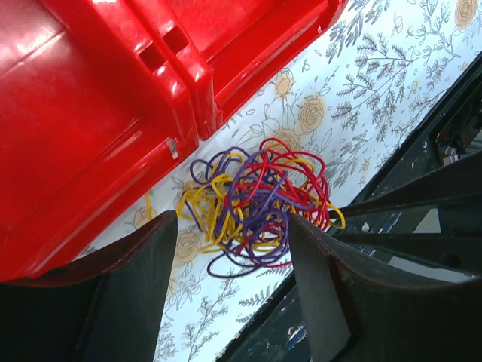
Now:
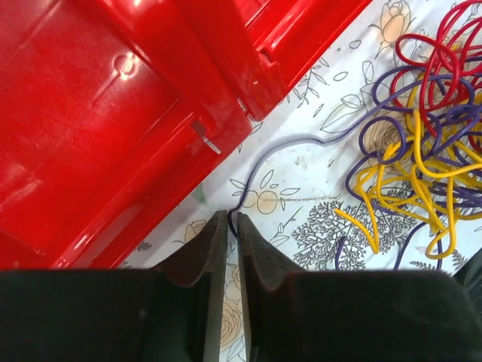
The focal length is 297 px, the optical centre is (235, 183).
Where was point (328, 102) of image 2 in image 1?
[241, 128]
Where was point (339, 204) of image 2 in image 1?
hidden
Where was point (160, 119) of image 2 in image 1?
[127, 130]
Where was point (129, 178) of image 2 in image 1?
[122, 174]
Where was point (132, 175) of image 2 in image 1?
[124, 172]
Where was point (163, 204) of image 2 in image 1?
[137, 193]
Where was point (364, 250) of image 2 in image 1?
hidden
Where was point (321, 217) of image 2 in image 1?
hidden
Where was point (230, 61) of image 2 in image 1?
[201, 113]
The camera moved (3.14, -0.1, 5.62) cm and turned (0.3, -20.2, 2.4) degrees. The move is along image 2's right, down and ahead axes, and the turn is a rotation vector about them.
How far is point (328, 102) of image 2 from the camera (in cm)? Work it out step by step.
In image 1: (241, 128)
Lens distortion: small
With the camera's turn undone = (241, 128) rotated by (-0.3, 20.2, -2.4) degrees = (348, 123)
Disparity in y = 123 − 102 = 21 px
Pixels from centre = 123 − 183 = -60 px
Depth = (focal length × move down − pixels from centre × move ahead) ÷ disparity = (297 × (-0.1) − (-60) × 5.62) ÷ 21 = (-29.7 − (-337.2)) ÷ 21 = 307.5 ÷ 21 = 14.6 cm
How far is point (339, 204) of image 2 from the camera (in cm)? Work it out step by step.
In image 1: hidden, so can't triangulate
Depth by eye ≈ 16.2 cm
